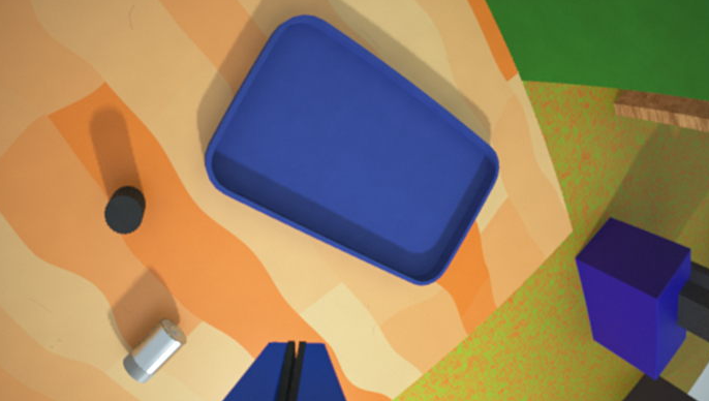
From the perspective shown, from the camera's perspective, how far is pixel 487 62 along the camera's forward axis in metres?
0.35

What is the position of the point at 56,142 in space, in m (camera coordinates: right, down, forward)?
(-0.199, -0.041, 0.233)

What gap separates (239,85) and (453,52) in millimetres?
177

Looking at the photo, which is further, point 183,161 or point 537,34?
point 537,34

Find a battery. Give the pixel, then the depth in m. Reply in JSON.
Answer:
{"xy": [154, 350], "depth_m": 0.271}

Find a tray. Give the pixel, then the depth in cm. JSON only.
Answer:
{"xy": [350, 153], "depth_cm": 31.7}

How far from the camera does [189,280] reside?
0.968 feet

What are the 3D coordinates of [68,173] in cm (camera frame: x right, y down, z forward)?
(-19.3, -2.0, 24.1)

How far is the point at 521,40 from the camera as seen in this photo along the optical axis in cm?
77.6

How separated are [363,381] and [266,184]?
22.1cm

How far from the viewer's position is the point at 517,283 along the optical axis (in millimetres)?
437

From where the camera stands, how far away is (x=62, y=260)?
25.2cm

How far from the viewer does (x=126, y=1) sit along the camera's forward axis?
0.751ft

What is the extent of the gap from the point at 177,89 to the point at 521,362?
1.63 m

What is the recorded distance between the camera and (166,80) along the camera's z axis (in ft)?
0.83

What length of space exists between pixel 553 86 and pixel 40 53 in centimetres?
131.5

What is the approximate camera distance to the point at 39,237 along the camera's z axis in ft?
0.79

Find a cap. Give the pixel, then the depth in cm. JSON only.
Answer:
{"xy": [125, 210], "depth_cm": 23.8}

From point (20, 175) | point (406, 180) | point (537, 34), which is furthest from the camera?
point (537, 34)

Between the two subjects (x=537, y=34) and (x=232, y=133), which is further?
(x=537, y=34)
